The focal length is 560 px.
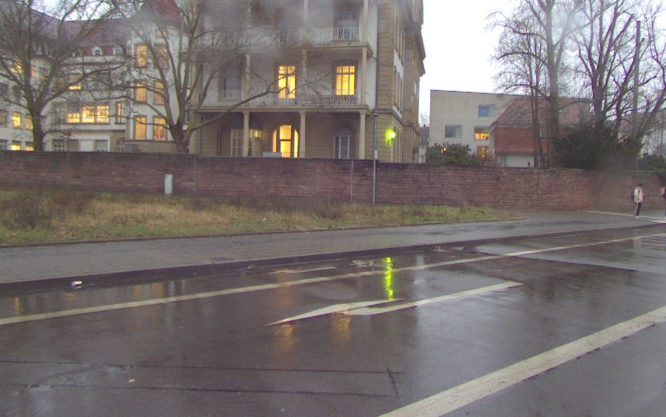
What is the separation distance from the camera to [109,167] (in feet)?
111

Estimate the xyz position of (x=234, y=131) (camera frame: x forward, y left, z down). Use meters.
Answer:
(43.03, 7.64, -5.73)

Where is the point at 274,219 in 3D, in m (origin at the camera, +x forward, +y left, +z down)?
(16.10, 1.67, 0.29)

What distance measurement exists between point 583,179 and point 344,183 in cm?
1401

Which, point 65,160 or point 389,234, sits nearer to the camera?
point 389,234

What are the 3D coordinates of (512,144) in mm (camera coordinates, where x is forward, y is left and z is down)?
(68828, -21280, -7383)

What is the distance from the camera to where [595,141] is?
109ft

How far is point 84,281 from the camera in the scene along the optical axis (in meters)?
8.18

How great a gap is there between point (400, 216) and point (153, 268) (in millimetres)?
11884

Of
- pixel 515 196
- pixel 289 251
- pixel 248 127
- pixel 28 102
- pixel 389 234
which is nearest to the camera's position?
pixel 289 251

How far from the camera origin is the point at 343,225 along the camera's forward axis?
1606 centimetres

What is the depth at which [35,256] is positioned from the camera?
9125 mm

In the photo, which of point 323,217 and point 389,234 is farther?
point 323,217

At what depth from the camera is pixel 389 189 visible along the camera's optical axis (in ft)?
101

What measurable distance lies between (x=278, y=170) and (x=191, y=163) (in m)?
5.39

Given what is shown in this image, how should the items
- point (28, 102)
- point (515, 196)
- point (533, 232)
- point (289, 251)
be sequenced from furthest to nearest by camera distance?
point (28, 102) > point (515, 196) > point (533, 232) > point (289, 251)

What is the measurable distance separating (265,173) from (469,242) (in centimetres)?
1813

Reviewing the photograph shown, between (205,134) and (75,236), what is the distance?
117 feet

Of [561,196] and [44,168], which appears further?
[44,168]

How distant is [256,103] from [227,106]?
220 centimetres

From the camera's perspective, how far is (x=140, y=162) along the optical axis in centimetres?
3321

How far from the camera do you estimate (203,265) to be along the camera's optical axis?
31.5ft

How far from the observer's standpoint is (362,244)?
12941 mm
